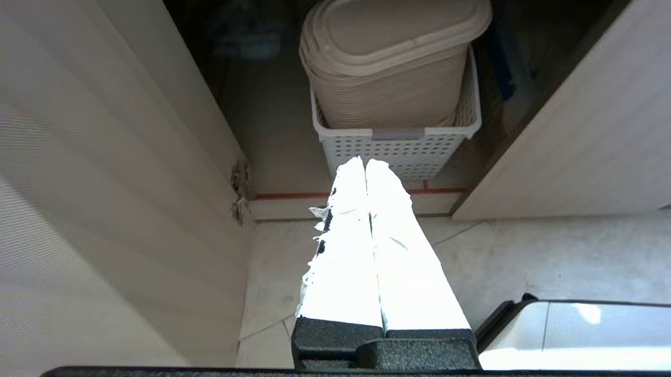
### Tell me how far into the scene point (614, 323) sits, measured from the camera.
41.8 centimeters

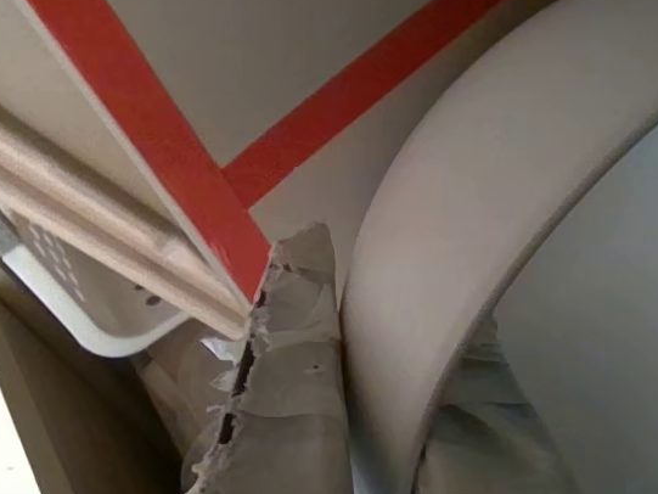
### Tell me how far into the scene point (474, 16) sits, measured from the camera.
15.2 centimeters

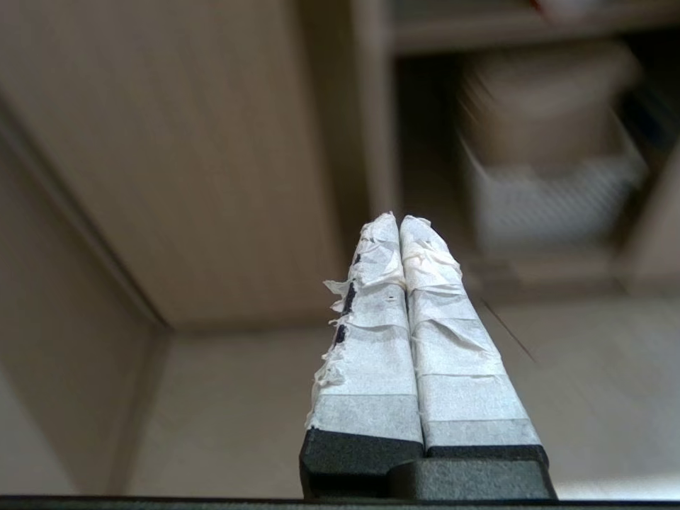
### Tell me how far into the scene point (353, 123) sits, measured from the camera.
55.7 centimeters

